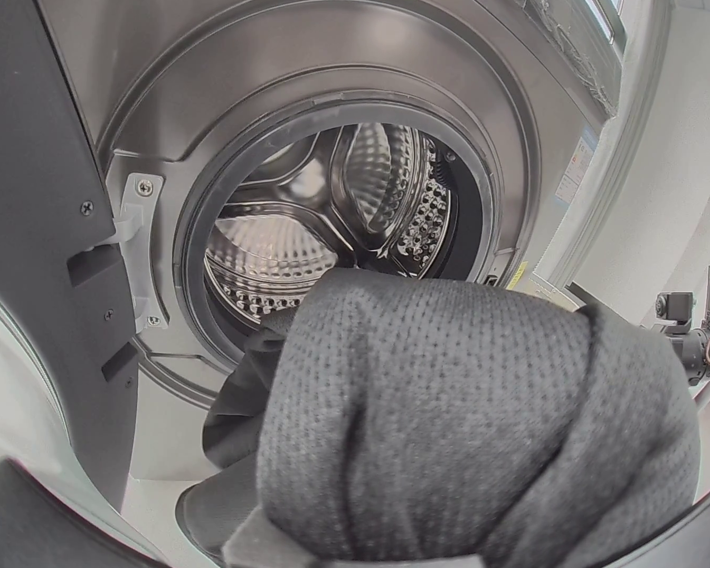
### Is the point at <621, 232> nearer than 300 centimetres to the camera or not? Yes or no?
yes

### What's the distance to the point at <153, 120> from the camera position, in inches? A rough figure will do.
5

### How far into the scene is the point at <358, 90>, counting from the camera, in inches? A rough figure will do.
6

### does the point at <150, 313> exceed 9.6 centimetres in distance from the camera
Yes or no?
yes

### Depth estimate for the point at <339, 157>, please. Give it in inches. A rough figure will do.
18

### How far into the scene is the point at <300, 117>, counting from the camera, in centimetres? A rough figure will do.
15

